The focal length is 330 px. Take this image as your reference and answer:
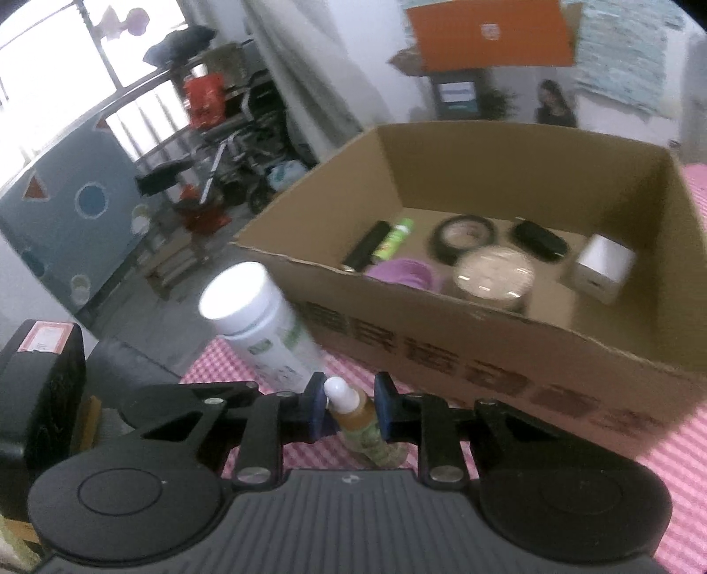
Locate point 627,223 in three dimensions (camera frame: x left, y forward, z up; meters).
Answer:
(-0.256, 0.219, 0.073)

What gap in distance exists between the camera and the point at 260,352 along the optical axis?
209 millimetres

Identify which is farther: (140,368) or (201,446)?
(140,368)

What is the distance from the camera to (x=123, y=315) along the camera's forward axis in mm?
1503

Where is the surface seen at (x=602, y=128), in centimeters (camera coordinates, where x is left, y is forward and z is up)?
(-114.0, 100.8, 78.5)

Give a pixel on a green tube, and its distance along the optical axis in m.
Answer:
(393, 241), 0.332 m

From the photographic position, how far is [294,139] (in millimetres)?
1472

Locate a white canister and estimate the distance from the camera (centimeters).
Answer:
(261, 327), 19.9 centimeters

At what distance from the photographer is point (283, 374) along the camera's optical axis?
0.23m

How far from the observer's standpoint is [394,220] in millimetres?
380

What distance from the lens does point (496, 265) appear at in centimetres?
22.2

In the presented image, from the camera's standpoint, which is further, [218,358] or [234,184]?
[234,184]

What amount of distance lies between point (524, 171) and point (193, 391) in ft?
1.05

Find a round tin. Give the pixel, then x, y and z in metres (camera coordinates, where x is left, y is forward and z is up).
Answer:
[493,276], at (-0.100, 0.218, 0.018)

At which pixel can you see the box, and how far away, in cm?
(508,353), 13.8 cm

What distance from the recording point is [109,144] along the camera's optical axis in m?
1.40

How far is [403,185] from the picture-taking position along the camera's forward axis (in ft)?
1.20

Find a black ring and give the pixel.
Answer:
[466,236]

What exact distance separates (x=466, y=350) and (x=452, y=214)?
23.5 cm

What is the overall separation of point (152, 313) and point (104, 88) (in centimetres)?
161.7

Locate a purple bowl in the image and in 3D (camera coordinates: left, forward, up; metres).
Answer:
(404, 272), at (-0.048, 0.293, 0.026)

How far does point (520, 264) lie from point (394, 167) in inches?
7.90

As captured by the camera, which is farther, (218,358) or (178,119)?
(178,119)
